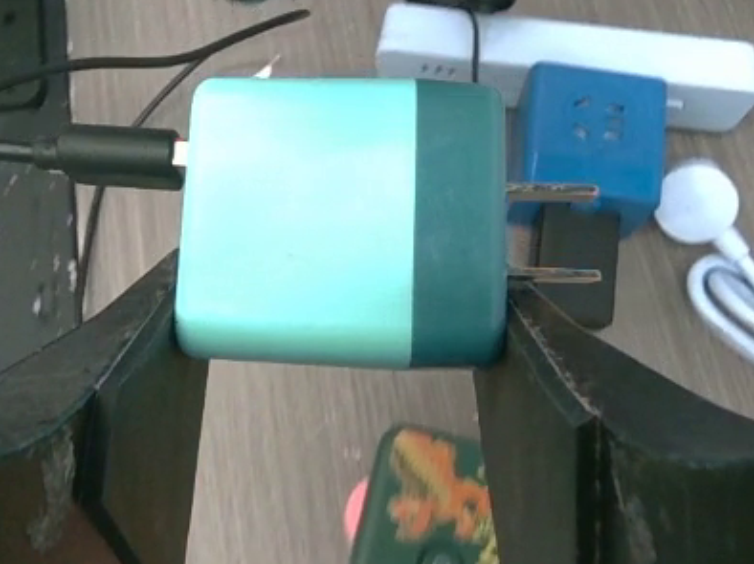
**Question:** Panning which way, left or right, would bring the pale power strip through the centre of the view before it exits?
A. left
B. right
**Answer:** B.

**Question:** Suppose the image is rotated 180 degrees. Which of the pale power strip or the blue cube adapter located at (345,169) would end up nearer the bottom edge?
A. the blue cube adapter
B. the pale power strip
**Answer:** B.

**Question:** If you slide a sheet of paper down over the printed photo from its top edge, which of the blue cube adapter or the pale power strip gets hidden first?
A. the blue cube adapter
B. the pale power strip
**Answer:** B.

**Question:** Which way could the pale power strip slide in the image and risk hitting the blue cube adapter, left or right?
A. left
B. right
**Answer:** A.

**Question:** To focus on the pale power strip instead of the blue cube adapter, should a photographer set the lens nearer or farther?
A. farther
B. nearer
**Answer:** A.

